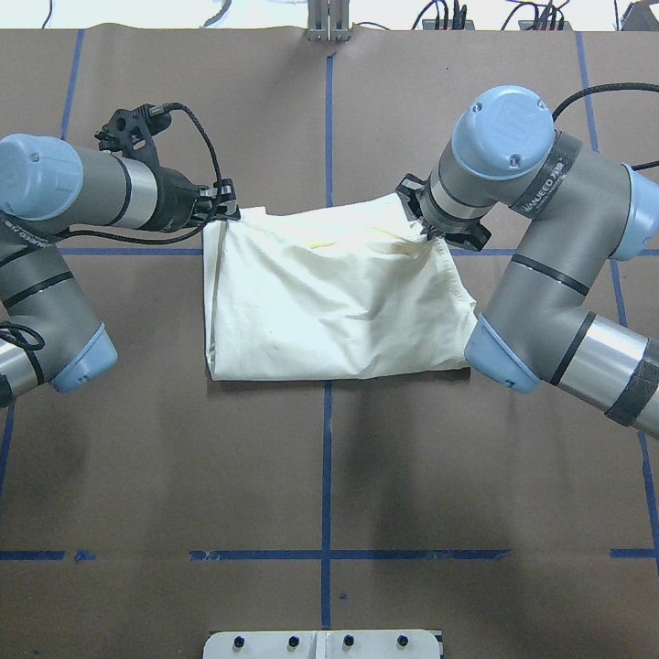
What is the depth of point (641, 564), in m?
0.76
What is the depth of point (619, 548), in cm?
76.3
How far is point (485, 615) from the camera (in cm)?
73.6
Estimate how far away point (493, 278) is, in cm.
89.1
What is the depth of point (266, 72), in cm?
101.6
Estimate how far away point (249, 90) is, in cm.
99.6
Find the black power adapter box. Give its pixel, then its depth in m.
(640, 16), 1.120 m
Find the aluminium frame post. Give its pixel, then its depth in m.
(328, 20), 0.992 m
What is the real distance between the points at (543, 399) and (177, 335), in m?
0.49
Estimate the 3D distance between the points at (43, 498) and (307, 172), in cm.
56.1
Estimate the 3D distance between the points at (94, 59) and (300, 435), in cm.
68.1
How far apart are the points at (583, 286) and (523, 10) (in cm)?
84.2
